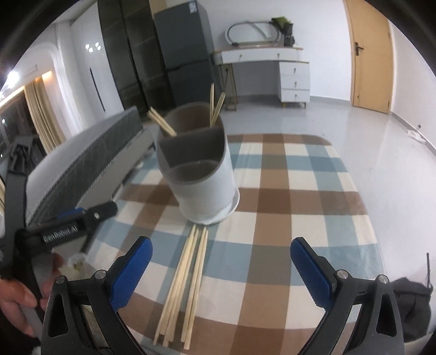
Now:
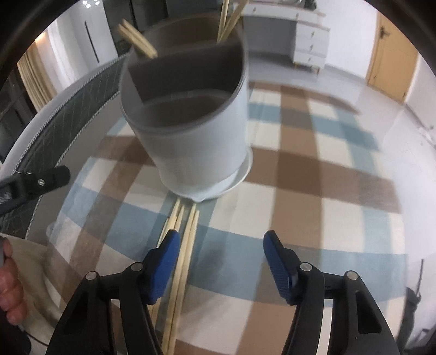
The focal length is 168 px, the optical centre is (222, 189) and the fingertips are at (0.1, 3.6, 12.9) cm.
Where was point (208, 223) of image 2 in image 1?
[214, 238]
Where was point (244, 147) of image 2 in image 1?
[233, 188]
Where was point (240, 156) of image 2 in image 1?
[231, 194]
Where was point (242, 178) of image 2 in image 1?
[234, 209]
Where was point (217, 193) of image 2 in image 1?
[218, 219]
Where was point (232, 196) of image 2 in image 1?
[228, 221]
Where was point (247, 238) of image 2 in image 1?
[240, 244]
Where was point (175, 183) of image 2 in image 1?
[192, 214]
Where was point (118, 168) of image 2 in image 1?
[146, 208]
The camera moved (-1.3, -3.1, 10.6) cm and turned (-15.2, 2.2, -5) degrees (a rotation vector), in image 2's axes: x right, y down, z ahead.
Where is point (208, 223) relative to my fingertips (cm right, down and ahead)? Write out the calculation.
Same point in image 1: (214, 238)
Lens distortion: small
Without the rotation = (214, 238) rotated by (15.2, -2.2, 5) degrees = (206, 191)
Parallax in y = 191 - 223 = -32 px
Pixels from centre = 191 - 189 = 2 px
Depth = (focal length · move down - pixels from centre · move ahead) / parallax = (168 · (-3.1) - 2 · 10.6) / (-32) = (-520.8 - 21.2) / (-32) = -542 / (-32) = 16.9 cm
Right of the camera = (x - centre x) · depth / focal length = (208 - 222) · 16.9 / 168 = -1.4 cm
Down from the camera = (y - centre y) · depth / focal length = (223 - 189) · 16.9 / 168 = 3.4 cm
Offset = (right, down, depth) - fingertips = (-1.4, 3.4, 16.9) - (0.1, 3.6, 12.9) = (-1.5, -0.2, 4.0) cm
Is that point where the fingertips would close? no
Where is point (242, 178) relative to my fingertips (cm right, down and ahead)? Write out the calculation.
Same point in image 1: (234, 209)
Lens distortion: too large to triangulate
Estimated depth ≈ 18.6 cm
Right of the camera = (x - centre x) · depth / focal length = (242 - 222) · 18.6 / 168 = 2.2 cm
Down from the camera = (y - centre y) · depth / focal length = (178 - 189) · 18.6 / 168 = -1.2 cm
Offset = (right, down, depth) - fingertips = (2.2, -1.2, 18.6) - (0.1, 3.6, 12.9) = (2.1, -4.8, 5.7) cm
Is that point where the fingertips would close? no
